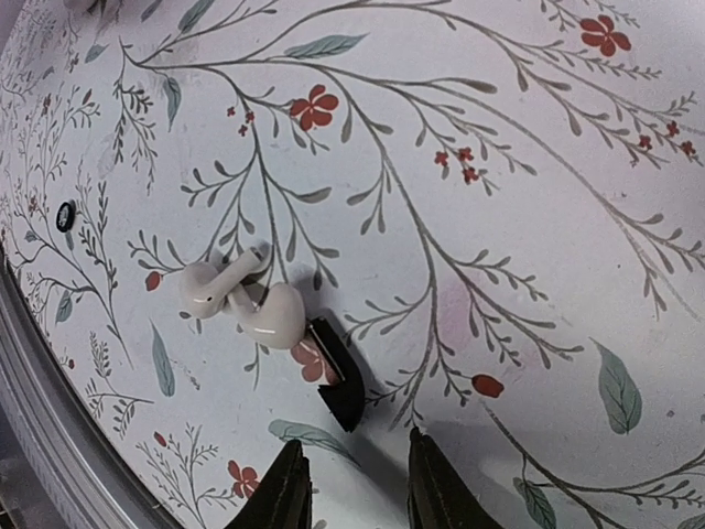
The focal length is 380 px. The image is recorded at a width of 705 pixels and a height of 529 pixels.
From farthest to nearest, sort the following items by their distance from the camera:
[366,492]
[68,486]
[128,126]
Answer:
1. [68,486]
2. [128,126]
3. [366,492]

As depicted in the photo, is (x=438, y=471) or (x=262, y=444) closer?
(x=438, y=471)

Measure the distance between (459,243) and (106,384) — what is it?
0.577ft

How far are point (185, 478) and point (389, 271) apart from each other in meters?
0.126

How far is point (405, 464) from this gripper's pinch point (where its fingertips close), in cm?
1.4

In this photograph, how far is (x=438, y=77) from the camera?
0.092m

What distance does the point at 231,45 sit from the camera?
0.397 feet

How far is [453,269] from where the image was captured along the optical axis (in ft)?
0.300

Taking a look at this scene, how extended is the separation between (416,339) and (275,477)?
0.049 m

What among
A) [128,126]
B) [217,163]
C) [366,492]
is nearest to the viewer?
[366,492]

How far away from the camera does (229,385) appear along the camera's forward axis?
4.70 inches

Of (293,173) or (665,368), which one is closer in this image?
(665,368)

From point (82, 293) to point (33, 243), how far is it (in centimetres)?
9.1

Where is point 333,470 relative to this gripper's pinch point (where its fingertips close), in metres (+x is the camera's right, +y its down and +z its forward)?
(-0.008, 0.012, 0.011)

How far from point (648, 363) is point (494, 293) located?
0.045 meters

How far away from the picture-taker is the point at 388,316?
0.098 meters

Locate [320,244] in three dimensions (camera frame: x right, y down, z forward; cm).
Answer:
(-1.0, -0.5, 10.6)

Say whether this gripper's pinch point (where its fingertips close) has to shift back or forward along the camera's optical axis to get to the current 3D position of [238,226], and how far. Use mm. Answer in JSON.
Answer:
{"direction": "forward", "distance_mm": 24}

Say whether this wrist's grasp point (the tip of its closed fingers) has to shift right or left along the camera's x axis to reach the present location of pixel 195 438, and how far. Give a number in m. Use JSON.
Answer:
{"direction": "left", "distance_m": 0.064}

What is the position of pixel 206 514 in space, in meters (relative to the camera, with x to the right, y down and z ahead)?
(-0.064, 0.108, 0.128)

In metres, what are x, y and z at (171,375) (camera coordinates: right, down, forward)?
(-0.072, 0.045, 0.132)

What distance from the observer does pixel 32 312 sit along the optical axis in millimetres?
196

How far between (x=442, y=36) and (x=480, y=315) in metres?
0.077

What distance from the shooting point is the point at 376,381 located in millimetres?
99

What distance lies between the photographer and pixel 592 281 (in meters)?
0.078

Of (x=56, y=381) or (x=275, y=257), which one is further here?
(x=56, y=381)

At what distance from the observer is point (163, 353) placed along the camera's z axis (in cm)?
13.3
